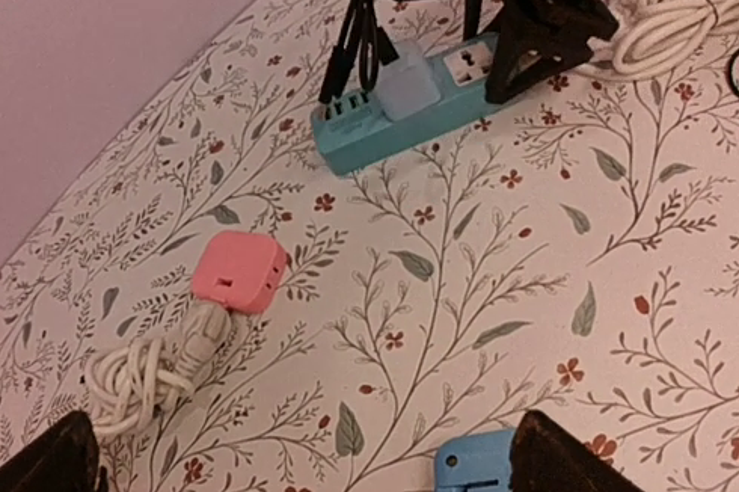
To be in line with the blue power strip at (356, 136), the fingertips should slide 37 mm right.
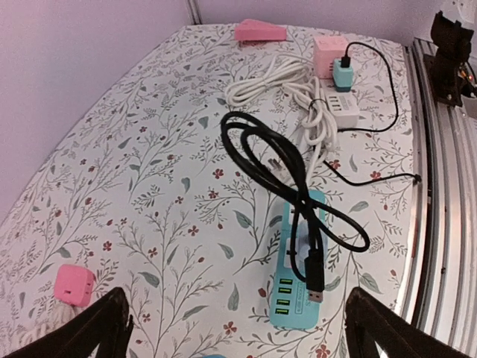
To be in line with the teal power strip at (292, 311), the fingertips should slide 54 mm right.
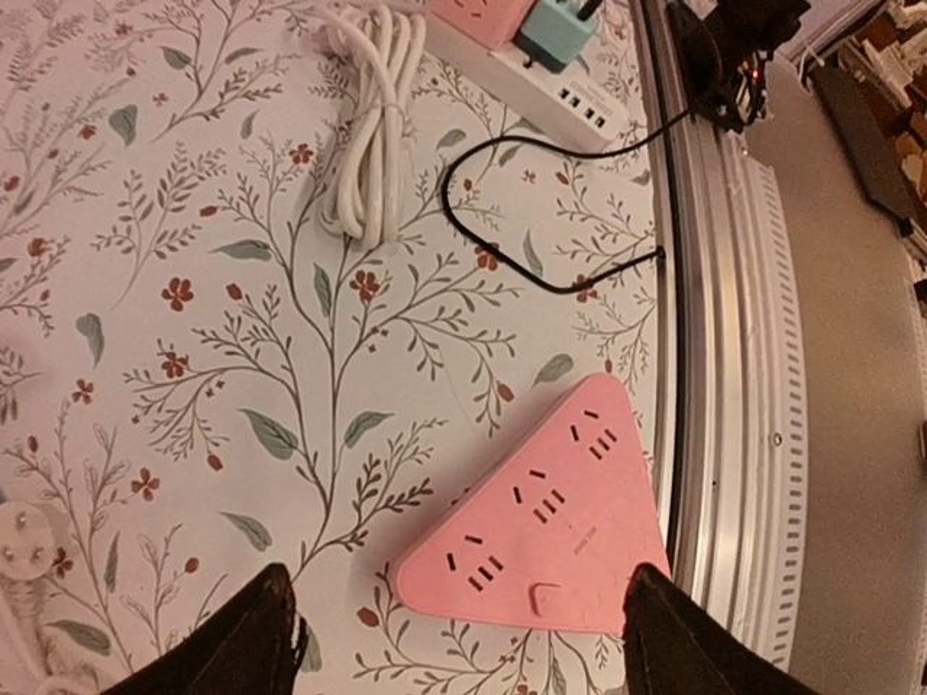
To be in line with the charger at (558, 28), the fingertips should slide 63 mm right.
